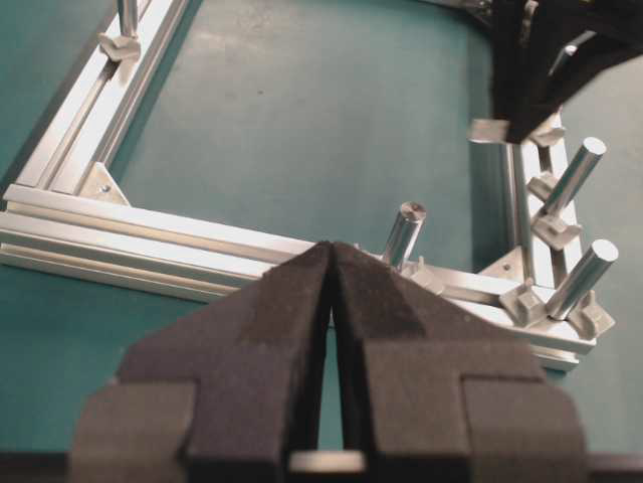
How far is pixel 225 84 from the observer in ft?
1.426

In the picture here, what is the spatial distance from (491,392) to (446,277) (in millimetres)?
258

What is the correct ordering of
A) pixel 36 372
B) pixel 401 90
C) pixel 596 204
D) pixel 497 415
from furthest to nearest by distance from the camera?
pixel 401 90, pixel 596 204, pixel 36 372, pixel 497 415

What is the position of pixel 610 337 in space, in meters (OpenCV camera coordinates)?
(0.164, 0.055, 0.349)

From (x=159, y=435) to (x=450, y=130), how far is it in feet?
1.309

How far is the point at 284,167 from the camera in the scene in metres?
0.393

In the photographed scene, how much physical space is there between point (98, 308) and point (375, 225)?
159 millimetres

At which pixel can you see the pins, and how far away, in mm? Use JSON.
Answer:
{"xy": [576, 179], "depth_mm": 341}

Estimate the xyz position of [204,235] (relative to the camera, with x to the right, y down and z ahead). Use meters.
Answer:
(-0.054, -0.001, 0.320)

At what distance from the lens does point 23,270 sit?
0.321m

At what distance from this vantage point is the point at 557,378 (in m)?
0.327

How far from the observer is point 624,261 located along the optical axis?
0.387 m

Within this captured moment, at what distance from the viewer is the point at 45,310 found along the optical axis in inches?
12.14

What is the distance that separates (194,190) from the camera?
0.369m

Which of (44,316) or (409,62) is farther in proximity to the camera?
(409,62)

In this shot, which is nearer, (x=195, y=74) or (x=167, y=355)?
(x=167, y=355)

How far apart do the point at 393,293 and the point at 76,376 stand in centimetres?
22.8

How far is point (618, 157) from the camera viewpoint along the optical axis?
0.449 m
